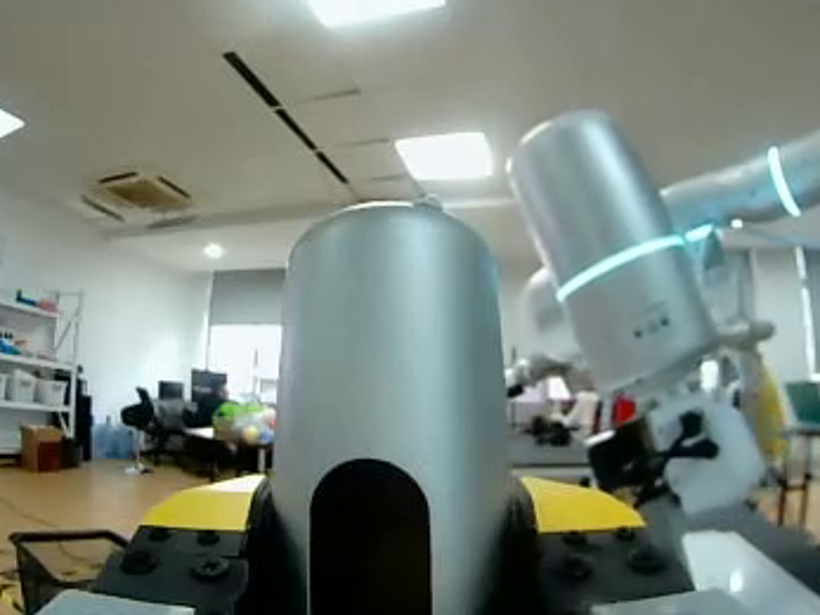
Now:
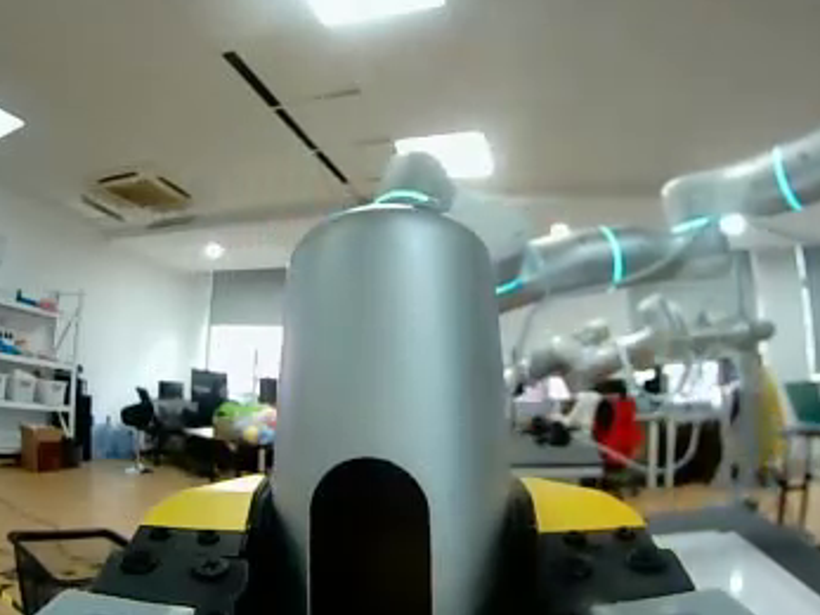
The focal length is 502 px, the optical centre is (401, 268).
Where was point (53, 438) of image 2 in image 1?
[53, 439]
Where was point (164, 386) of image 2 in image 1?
[164, 386]
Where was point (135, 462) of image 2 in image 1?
[135, 462]
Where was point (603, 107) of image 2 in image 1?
[603, 107]
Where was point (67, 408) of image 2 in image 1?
[67, 408]
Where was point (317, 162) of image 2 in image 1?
[317, 162]
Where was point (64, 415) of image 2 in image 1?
[65, 415]
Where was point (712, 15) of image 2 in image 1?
[712, 15]
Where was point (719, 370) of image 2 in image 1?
[719, 370]
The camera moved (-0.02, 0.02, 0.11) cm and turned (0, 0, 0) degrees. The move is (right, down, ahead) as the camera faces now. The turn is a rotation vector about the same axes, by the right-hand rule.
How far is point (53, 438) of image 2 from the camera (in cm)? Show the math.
Match in image 1: (53, 439)
Lens distortion: too large to triangulate
Depth ~ 346.9 cm
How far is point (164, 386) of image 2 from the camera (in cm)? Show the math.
Match in image 1: (164, 386)
Lens distortion: too large to triangulate
Depth ~ 520.5 cm
